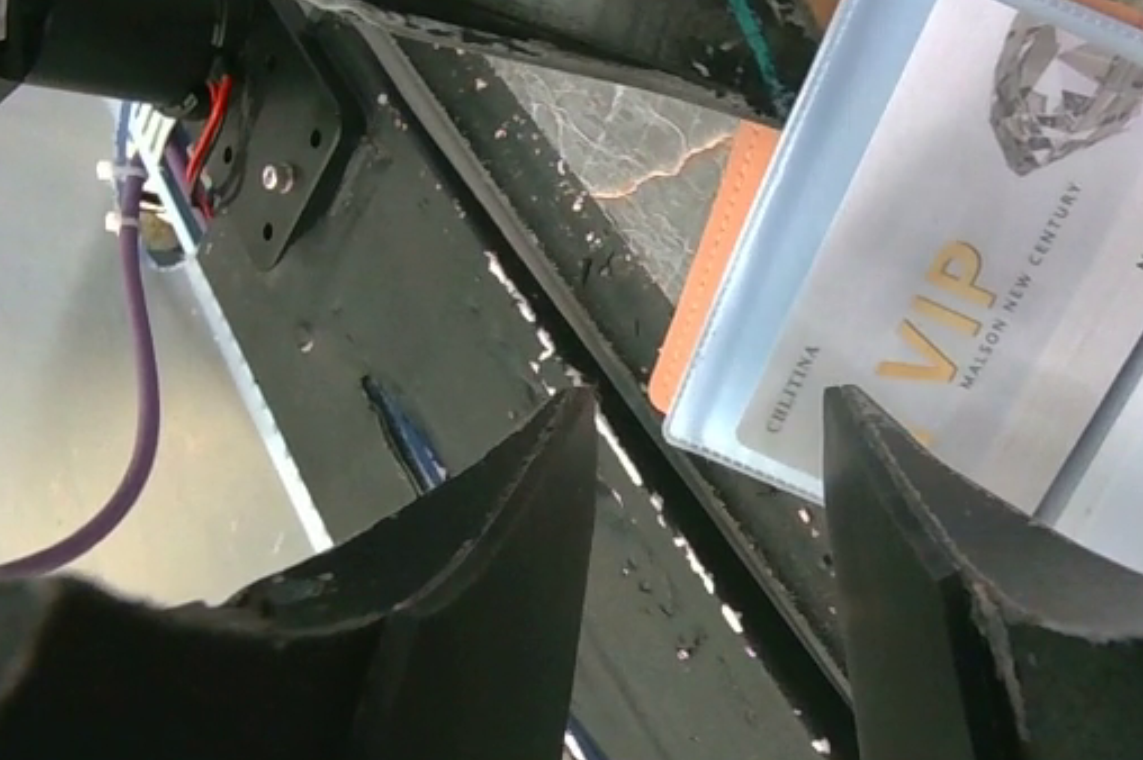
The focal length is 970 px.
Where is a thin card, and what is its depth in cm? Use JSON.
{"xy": [1049, 165], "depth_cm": 15.4}
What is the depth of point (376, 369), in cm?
29.4
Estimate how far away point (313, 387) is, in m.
0.31
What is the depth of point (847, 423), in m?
0.12
